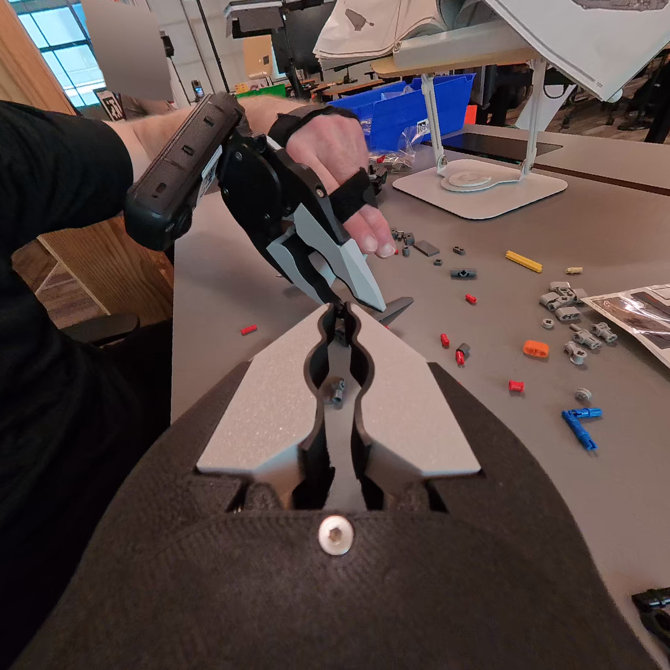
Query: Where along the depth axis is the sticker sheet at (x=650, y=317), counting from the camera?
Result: 212mm
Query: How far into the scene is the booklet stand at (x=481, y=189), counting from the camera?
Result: 427mm
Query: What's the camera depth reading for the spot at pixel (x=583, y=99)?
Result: 3121mm
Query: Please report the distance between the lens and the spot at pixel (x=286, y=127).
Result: 227mm
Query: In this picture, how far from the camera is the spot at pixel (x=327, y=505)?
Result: 168mm
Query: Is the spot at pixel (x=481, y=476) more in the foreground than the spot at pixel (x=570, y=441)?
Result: yes
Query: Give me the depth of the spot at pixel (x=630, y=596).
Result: 121mm
